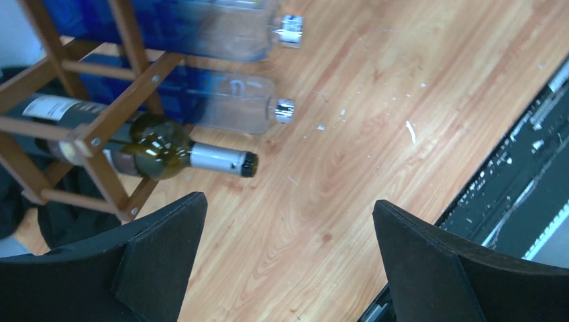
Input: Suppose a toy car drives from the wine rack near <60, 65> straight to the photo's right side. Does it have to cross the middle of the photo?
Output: Yes
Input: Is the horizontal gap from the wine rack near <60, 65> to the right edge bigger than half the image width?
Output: Yes
